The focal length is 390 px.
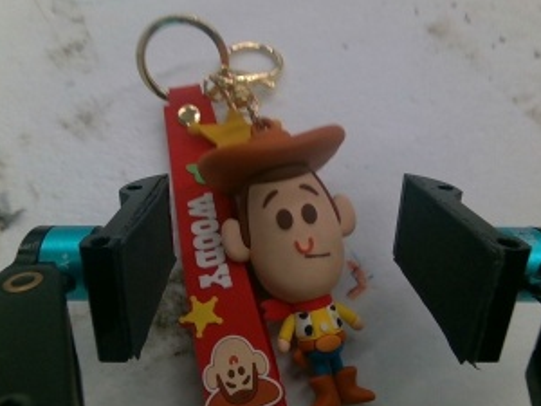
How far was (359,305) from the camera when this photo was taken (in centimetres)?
11.3

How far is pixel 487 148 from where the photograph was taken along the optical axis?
5.41 inches

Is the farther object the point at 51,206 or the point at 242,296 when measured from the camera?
the point at 51,206

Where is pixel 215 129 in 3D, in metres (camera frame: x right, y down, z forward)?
(-0.018, -0.024, 0.124)

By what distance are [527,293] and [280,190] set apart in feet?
0.177

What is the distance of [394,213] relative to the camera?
4.96 inches

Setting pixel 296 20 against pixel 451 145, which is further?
pixel 296 20

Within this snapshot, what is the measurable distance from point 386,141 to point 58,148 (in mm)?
115

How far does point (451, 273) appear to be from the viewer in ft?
0.257

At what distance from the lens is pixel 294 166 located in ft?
0.301

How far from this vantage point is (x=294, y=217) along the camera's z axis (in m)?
0.094

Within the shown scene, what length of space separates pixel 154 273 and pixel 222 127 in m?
0.059

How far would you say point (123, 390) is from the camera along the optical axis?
0.101m

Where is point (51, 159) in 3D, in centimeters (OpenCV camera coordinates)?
(-7.6, -1.5, 13.1)

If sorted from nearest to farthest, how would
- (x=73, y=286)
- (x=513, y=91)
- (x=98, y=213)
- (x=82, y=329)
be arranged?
(x=73, y=286) < (x=82, y=329) < (x=98, y=213) < (x=513, y=91)

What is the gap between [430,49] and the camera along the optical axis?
15.8 centimetres

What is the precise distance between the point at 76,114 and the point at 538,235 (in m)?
0.143

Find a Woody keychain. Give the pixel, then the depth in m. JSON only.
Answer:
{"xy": [293, 233], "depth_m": 0.094}
